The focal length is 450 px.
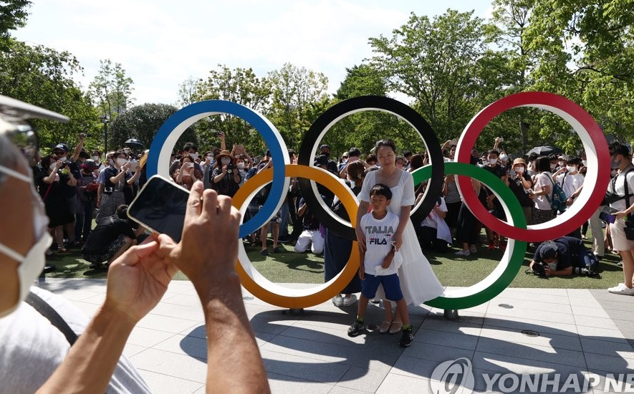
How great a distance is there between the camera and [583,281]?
24.4 ft

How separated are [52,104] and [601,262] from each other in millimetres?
23706

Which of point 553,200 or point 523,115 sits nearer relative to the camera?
point 553,200

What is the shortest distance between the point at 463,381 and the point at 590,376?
1.23m

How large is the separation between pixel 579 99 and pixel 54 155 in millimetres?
11660

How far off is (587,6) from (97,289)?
1039 cm

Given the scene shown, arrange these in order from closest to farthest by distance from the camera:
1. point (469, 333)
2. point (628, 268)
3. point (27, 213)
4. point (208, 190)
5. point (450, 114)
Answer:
point (27, 213)
point (208, 190)
point (469, 333)
point (628, 268)
point (450, 114)

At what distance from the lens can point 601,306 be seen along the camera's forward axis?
19.9ft

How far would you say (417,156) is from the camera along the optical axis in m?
9.01

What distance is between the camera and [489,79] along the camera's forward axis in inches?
971

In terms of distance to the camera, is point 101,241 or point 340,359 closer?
point 340,359

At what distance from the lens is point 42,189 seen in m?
9.25

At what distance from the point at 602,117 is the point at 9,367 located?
24.4 m

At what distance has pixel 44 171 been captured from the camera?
30.8ft

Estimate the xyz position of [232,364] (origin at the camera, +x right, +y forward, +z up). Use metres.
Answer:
(-0.19, 1.00, -0.37)

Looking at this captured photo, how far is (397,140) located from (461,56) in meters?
5.85

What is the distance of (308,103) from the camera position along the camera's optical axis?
120ft

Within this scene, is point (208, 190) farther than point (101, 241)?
No

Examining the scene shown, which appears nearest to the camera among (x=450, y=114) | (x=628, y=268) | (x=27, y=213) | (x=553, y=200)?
(x=27, y=213)

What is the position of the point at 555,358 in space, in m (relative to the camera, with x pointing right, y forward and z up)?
(2.45, 4.56, -1.66)

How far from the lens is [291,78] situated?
3627 centimetres

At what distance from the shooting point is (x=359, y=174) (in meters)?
7.01

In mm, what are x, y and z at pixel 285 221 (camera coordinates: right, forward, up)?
(-766, 11082, -603)
